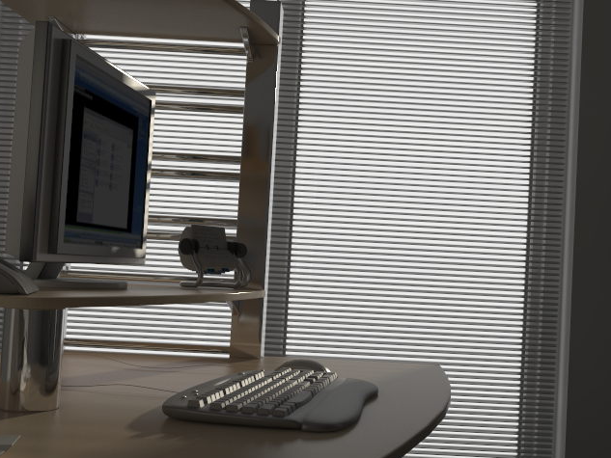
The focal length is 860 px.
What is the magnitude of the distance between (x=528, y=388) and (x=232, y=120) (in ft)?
4.61

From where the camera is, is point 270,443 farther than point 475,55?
No

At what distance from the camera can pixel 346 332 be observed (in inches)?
118

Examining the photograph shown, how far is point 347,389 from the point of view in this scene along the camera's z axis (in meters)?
1.41

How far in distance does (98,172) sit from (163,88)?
0.54 metres

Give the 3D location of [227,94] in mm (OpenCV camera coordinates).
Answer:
(-183, -316, 2036)

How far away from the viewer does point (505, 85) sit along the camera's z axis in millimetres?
2884

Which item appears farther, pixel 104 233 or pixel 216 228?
pixel 216 228

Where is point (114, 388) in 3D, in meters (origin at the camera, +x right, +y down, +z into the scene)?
(-0.31, 0.26, 1.44)

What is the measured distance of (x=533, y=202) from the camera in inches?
113

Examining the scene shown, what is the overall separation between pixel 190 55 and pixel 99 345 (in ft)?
4.19

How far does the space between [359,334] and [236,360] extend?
102 centimetres

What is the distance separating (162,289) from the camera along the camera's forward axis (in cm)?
166

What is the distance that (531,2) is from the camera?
292 centimetres

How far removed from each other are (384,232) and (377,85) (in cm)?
51

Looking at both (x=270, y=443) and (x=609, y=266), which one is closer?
(x=270, y=443)

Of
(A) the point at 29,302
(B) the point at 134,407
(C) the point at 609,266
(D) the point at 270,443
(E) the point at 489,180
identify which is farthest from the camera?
(E) the point at 489,180

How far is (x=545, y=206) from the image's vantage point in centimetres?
294

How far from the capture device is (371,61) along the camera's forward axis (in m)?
2.94

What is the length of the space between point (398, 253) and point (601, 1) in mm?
1100

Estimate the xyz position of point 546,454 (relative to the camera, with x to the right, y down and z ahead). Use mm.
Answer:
(832, 780, 2897)

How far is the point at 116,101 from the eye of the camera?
162 centimetres

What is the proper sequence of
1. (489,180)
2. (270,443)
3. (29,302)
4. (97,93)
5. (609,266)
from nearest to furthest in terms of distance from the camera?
(270,443) < (29,302) < (97,93) < (609,266) < (489,180)
